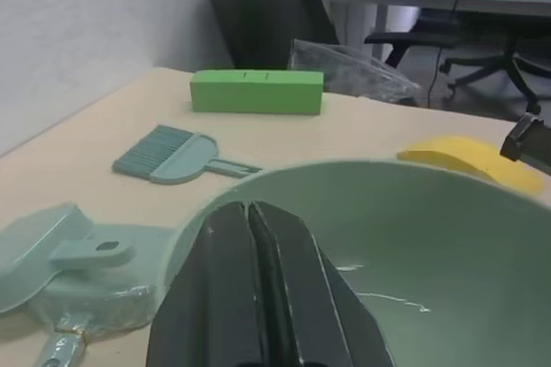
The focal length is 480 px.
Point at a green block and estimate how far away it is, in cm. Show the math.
Location: (219, 92)
Endpoints: (191, 90), (321, 93)
Span in pixels = √((321 − 191)² + (93 − 90)²) = 130 px
Real span ≈ 18.7 cm
Depth = focal length × real span / span in pixels = 480 × 18.7 / 130 = 69.0 cm
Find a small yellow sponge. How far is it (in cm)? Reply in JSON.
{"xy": [471, 156], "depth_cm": 48.9}
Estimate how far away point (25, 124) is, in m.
0.66
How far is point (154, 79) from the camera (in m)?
0.82
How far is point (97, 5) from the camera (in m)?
0.70
